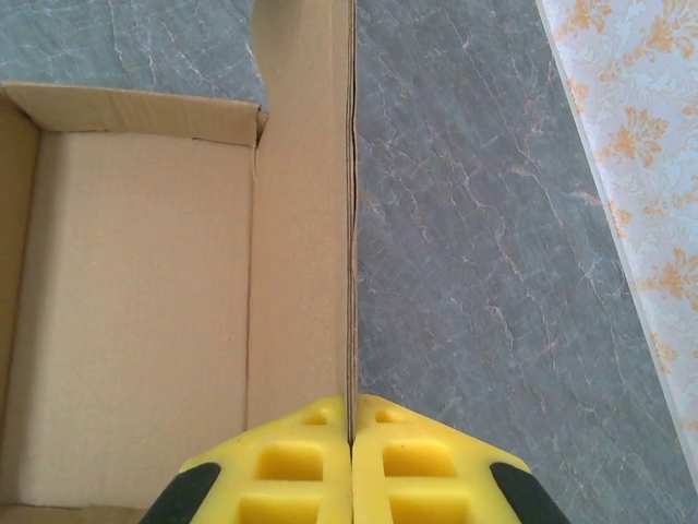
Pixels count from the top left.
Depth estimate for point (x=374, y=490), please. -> 60 mm.
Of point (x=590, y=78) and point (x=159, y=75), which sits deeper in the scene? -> Point (x=590, y=78).
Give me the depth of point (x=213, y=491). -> 58 mm.
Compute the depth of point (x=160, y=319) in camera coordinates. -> 299 mm.
